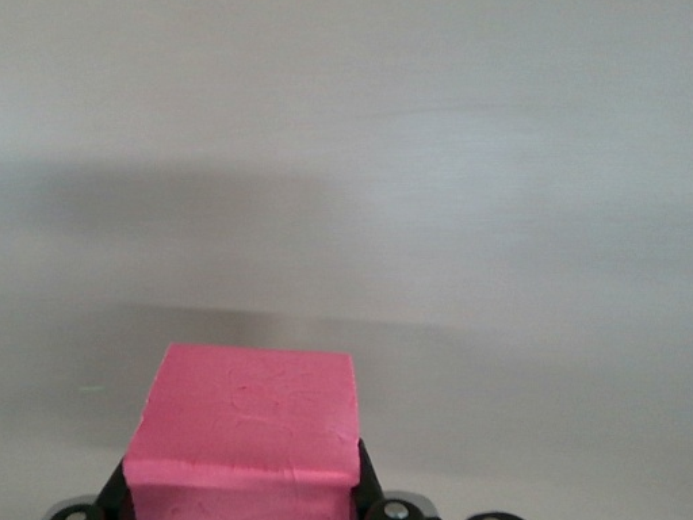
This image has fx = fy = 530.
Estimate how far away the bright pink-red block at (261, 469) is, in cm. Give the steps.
Actual size ≈ 5.6 cm
Endpoints: (125, 469), (358, 469)
Size in pixels = 358 − 125 = 233 px
Depth = focal length × actual size / size in pixels = 530 × 5.6 / 233 = 12.7 cm
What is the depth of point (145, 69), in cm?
23.4
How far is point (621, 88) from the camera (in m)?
0.229
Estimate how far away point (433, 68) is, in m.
0.230
